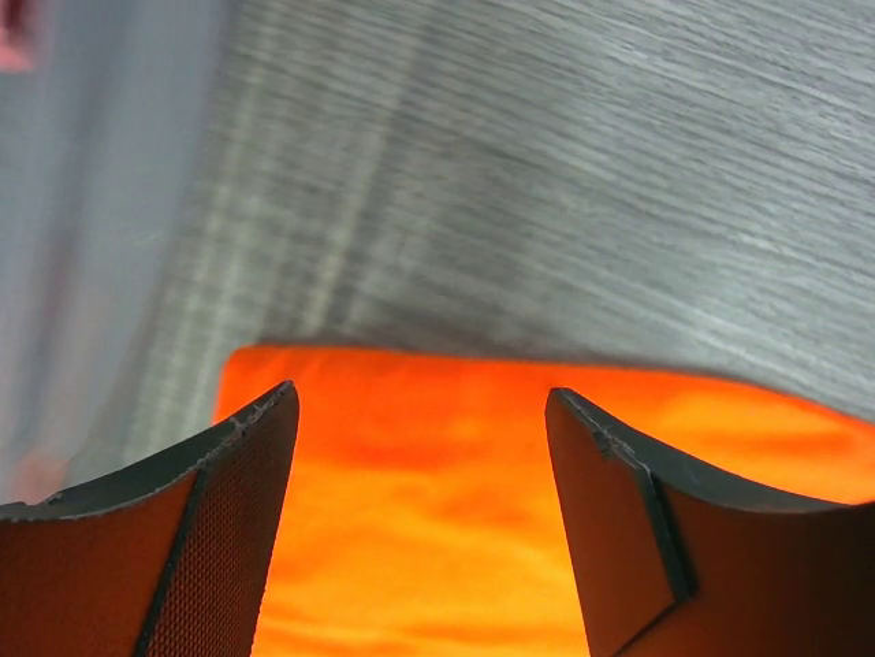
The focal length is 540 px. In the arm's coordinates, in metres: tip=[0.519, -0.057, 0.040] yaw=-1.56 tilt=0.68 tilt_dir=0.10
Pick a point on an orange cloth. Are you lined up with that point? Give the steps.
Orange cloth: pixel (420, 541)
Going straight down, the gripper lands at: (432, 374)
Offset right in the image ≈ -0.005 m
Offset up in the image ≈ -0.060 m
Image right, in the arm's axes = (cos(yaw), sin(yaw)) = (cos(-1.56), sin(-1.56)) = (0.011, -1.000)
Image up, in the arm's axes = (-sin(yaw), cos(yaw)) = (1.000, 0.011)
Move = offset right × image right + offset up × image up = -0.005 × (0.011, -1.000) + (-0.060) × (1.000, 0.011) = (-0.060, 0.004) m
Goal = tip + move = (0.519, -0.057) + (-0.060, 0.004) = (0.459, -0.053) m
Distance to move = √((-0.060)² + 0.004²) = 0.060 m
Lined up (within 0.02 m)? 0.060 ≥ 0.02, so no
